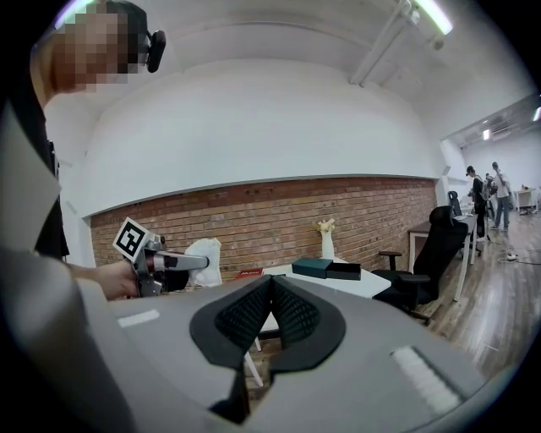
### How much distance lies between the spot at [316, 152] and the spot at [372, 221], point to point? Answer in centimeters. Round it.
About 89 centimeters apart.

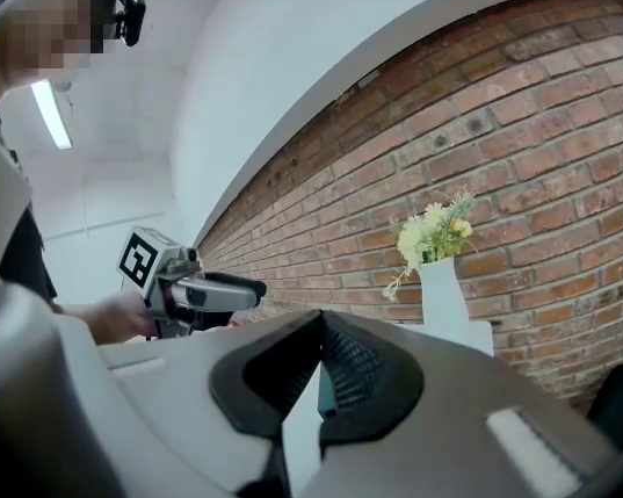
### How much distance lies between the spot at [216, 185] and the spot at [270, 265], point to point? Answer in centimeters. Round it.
About 53 centimeters apart.

